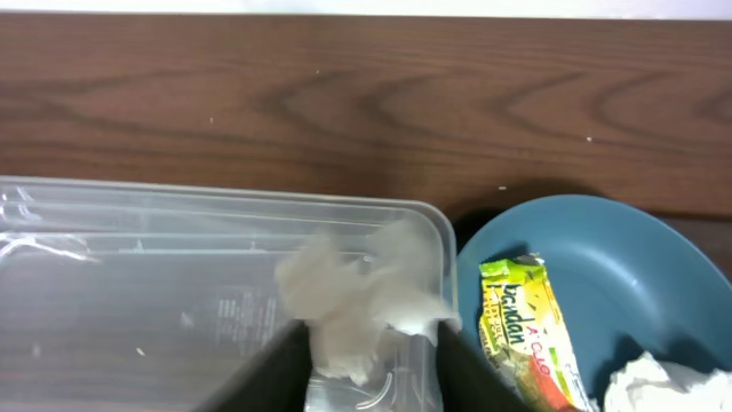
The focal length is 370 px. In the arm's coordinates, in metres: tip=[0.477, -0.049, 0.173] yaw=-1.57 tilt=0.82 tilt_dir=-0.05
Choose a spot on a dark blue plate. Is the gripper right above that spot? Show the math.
Dark blue plate: pixel (644, 292)
Spot straight below the gripper: (352, 343)
Offset right in the picture ≈ 0.209 m
Offset up in the picture ≈ 0.035 m
Picture right, in the arm's axes = (cos(yaw), sin(yaw)) = (cos(-1.57), sin(-1.57)) = (0.001, -1.000)
Picture up, in the arm's axes = (-sin(yaw), cos(yaw)) = (1.000, 0.001)
Move = offset right × picture right + offset up × picture up = 0.209 × (0.001, -1.000) + 0.035 × (1.000, 0.001) = (0.035, -0.209) m
New position = tip + move = (0.477, -0.049) + (0.035, -0.209) = (0.512, -0.258) m
Length of the move = √(0.035² + (-0.209)²) = 0.212 m
Lined up (within 0.02 m)? 0.212 ≥ 0.02, so no
